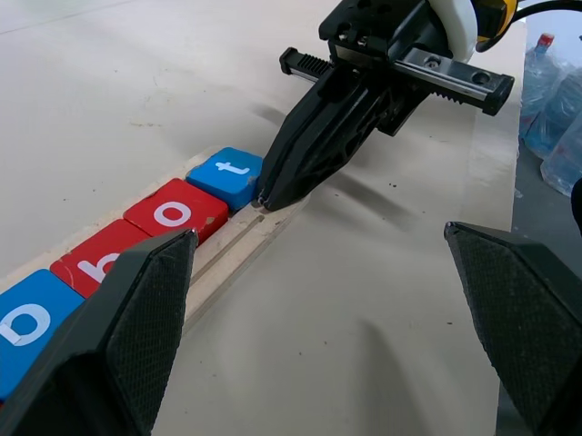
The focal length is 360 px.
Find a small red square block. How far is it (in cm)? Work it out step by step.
Pixel: (84, 267)
Edges: (67, 283), (128, 222)
Apparent span = √((128 − 67)² + (283 − 222)²) = 86 px
Actual span ≈ 3.2 cm
Distance = focal length × actual span / apparent span = 360 × 3.2 / 86 = 13.4 cm
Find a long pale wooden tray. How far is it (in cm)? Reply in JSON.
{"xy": [231, 249], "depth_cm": 15.1}
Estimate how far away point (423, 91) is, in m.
0.176
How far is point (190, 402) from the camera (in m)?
0.110
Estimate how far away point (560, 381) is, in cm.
6.0
